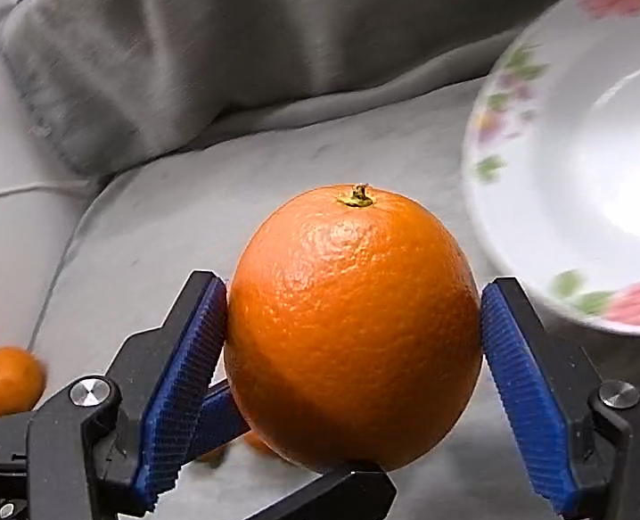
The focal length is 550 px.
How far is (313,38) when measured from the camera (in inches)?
12.66

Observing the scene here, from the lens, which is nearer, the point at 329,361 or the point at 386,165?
the point at 329,361

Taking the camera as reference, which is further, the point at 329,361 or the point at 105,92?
the point at 105,92

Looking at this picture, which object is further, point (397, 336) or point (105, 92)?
point (105, 92)

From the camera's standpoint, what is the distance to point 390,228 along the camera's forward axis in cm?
11.2

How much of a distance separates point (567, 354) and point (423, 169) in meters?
0.204

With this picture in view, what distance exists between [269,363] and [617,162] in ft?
0.576

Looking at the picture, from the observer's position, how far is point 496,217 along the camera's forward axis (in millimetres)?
208

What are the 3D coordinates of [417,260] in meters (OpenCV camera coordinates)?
(0.020, 0.000, 0.111)

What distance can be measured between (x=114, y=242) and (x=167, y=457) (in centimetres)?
43.3

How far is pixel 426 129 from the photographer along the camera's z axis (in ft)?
0.970

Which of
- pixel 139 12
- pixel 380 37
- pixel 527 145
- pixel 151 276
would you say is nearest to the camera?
pixel 527 145

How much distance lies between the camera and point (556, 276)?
18.3cm

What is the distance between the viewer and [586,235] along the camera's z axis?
19.7 cm

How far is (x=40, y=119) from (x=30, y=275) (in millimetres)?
165

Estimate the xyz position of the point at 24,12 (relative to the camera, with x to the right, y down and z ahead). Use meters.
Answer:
(-0.268, -0.205, 0.400)

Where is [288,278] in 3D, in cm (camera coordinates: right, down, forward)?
(-0.6, 0.4, 11.1)

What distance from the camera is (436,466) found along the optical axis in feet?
0.672

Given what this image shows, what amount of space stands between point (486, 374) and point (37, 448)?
17.7 centimetres

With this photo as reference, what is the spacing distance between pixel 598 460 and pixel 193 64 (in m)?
0.347

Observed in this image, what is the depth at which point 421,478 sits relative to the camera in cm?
20.6

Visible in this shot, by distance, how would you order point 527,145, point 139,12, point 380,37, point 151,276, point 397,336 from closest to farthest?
1. point 397,336
2. point 527,145
3. point 380,37
4. point 139,12
5. point 151,276

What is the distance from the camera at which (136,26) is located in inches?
13.22
